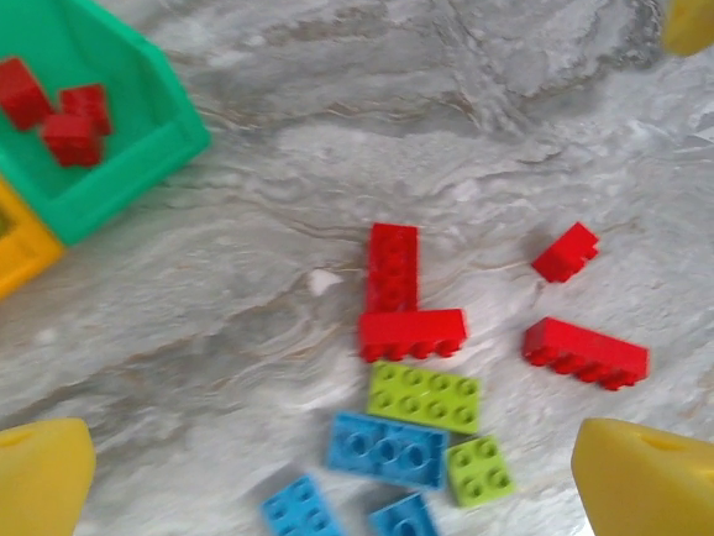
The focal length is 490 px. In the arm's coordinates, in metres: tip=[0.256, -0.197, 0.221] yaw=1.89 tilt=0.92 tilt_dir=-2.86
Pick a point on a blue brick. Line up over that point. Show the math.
Blue brick: at (399, 453)
Spot straight below the gripper: (316, 489)
Offset right in the image ~ 0.045 m
Offset up in the image ~ 0.018 m
Image right, in the arm's axes = (cos(yaw), sin(yaw)) = (cos(1.89), sin(1.89)) = (-0.314, 0.949)
Image up, in the arm's axes = (-sin(yaw), cos(yaw)) = (-0.949, -0.314)
Move = offset right * image right + offset up * image up = 0.045 * (-0.314, 0.949) + 0.018 * (-0.949, -0.314) = (-0.031, 0.037) m
New position = tip + move = (0.256, -0.197) + (-0.031, 0.037) = (0.225, -0.160) m
Length of the move = sqrt((-0.031)**2 + 0.037**2) = 0.048 m
Lined up already (within 0.02 m)? 0.048 >= 0.02, so no
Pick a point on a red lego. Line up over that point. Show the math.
Red lego: at (556, 343)
Spot straight below the gripper: (316, 489)
Offset right in the image ~ 0.142 m
Offset up in the image ~ 0.078 m
Image right, in the arm's axes = (cos(yaw), sin(yaw)) = (cos(1.89), sin(1.89)) = (-0.314, 0.949)
Image up, in the arm's axes = (-sin(yaw), cos(yaw)) = (-0.949, -0.314)
Move = offset right * image right + offset up * image up = 0.142 * (-0.314, 0.949) + 0.078 * (-0.949, -0.314) = (-0.119, 0.110) m
New position = tip + move = (0.256, -0.197) + (-0.119, 0.110) = (0.137, -0.087) m
Length of the move = sqrt((-0.119)**2 + 0.110**2) = 0.162 m
Lined up already (within 0.02 m)? 0.162 >= 0.02, so no
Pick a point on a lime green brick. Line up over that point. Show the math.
Lime green brick: at (408, 393)
Spot straight below the gripper: (316, 489)
Offset right in the image ~ 0.053 m
Offset up in the image ~ 0.052 m
Image right, in the arm's axes = (cos(yaw), sin(yaw)) = (cos(1.89), sin(1.89)) = (-0.314, 0.949)
Image up, in the arm's axes = (-sin(yaw), cos(yaw)) = (-0.949, -0.314)
Move = offset right * image right + offset up * image up = 0.053 * (-0.314, 0.949) + 0.052 * (-0.949, -0.314) = (-0.066, 0.034) m
New position = tip + move = (0.256, -0.197) + (-0.066, 0.034) = (0.190, -0.163) m
Length of the move = sqrt((-0.066)**2 + 0.034**2) = 0.074 m
Lined up already (within 0.02 m)? 0.074 >= 0.02, so no
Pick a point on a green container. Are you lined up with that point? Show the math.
Green container: at (26, 12)
Spot straight below the gripper: (316, 489)
Offset right in the image ~ -0.215 m
Offset up in the image ~ 0.313 m
Image right, in the arm's axes = (cos(yaw), sin(yaw)) = (cos(1.89), sin(1.89)) = (-0.314, 0.949)
Image up, in the arm's axes = (-sin(yaw), cos(yaw)) = (-0.949, -0.314)
Move = offset right * image right + offset up * image up = -0.215 * (-0.314, 0.949) + 0.313 * (-0.949, -0.314) = (-0.230, -0.302) m
New position = tip + move = (0.256, -0.197) + (-0.230, -0.302) = (0.026, -0.499) m
Length of the move = sqrt((-0.230)**2 + (-0.302)**2) = 0.380 m
Lined up (within 0.02 m)? 0.380 >= 0.02, so no
